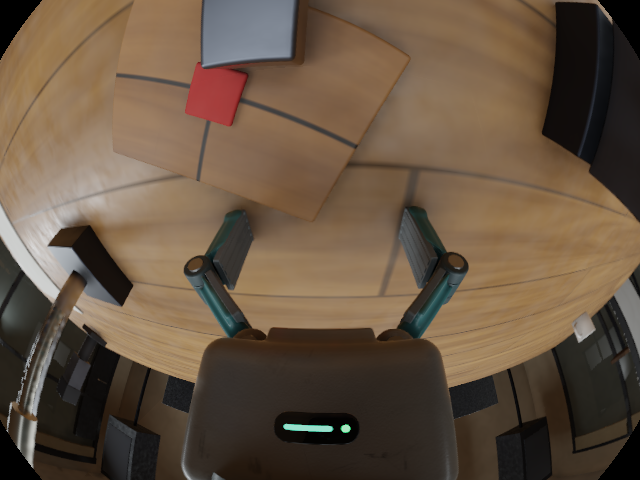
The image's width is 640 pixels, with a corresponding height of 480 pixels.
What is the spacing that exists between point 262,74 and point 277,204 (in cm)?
6.6

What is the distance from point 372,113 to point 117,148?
0.146m

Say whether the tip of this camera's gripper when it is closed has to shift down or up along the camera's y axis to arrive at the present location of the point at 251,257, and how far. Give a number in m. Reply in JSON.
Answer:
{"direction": "down", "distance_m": 0.024}

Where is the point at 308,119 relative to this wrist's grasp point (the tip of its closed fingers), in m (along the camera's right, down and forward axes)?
(-0.008, -0.041, -0.050)

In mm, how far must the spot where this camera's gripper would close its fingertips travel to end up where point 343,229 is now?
13

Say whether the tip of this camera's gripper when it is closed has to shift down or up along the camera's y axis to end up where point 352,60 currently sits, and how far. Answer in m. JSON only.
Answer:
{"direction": "up", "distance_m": 0.060}

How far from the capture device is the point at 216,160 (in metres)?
0.098

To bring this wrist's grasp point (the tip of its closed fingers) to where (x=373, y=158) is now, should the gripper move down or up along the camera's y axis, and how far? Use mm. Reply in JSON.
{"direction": "up", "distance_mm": 31}

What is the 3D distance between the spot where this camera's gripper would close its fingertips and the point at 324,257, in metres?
0.032

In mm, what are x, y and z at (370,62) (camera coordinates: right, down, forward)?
(20, -71, 67)

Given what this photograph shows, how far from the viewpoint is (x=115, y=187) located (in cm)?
11.5

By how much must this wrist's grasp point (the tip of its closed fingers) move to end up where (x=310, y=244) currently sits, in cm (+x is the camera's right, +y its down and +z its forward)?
(-1.0, 1.4, 1.3)

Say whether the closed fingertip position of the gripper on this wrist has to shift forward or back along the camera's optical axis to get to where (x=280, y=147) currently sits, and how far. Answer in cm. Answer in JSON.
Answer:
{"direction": "back", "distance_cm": 4.1}

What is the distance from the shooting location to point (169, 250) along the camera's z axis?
15.9cm

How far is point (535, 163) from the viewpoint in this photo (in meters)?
0.093

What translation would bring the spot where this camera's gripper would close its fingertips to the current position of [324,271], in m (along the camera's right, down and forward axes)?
(0.000, 0.035, 0.032)

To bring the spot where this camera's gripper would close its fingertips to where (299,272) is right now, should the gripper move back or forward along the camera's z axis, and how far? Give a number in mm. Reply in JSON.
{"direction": "forward", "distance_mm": 34}

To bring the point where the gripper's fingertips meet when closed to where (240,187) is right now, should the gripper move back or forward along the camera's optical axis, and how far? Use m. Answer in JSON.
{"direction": "back", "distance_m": 0.027}

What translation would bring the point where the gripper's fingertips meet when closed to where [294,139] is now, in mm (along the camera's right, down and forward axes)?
(-15, -34, -44)

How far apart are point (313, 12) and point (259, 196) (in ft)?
0.305
